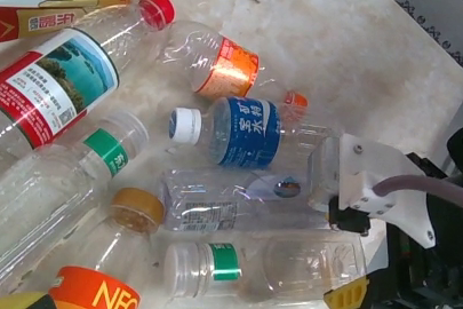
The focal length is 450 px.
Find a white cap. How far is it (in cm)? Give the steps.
Pixel: (185, 121)
Edges: (183, 142), (187, 109)
Apparent span = sqrt((187 - 183)^2 + (142 - 109)^2) = 33 px
True span ≈ 2.8 cm
Depth = focal length * true span / apparent span = 450 * 2.8 / 33 = 38.2 cm
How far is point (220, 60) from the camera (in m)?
0.406
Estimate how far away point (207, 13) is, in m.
0.499
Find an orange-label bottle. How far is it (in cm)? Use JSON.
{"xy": [96, 304], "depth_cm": 27.7}
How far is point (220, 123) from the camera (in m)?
0.389
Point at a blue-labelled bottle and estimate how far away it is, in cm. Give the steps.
Pixel: (244, 133)
Edges: (247, 167), (253, 100)
Apparent span = sqrt((253 - 247)^2 + (167 - 100)^2) = 67 px
True span ≈ 5.9 cm
Depth = focal length * true span / apparent span = 450 * 5.9 / 67 = 39.6 cm
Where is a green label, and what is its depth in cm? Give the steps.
Pixel: (223, 253)
Edges: (223, 244), (227, 279)
Apparent span = sqrt((227 - 223)^2 + (279 - 244)^2) = 35 px
True span ≈ 2.7 cm
Depth = focal length * true span / apparent span = 450 * 2.7 / 35 = 34.7 cm
